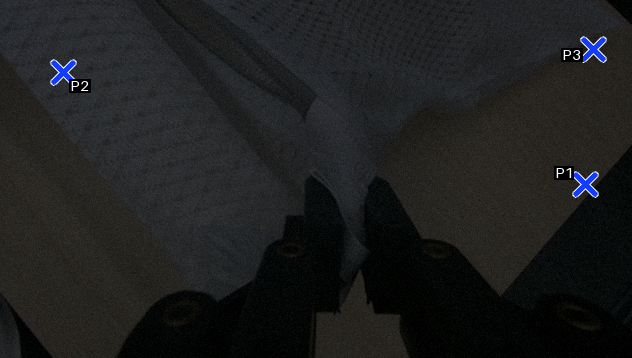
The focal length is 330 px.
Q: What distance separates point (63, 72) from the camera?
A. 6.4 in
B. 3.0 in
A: A
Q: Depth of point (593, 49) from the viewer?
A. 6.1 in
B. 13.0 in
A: B
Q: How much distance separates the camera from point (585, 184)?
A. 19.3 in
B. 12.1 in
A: B
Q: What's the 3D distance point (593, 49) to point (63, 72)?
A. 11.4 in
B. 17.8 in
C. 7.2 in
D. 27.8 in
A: B
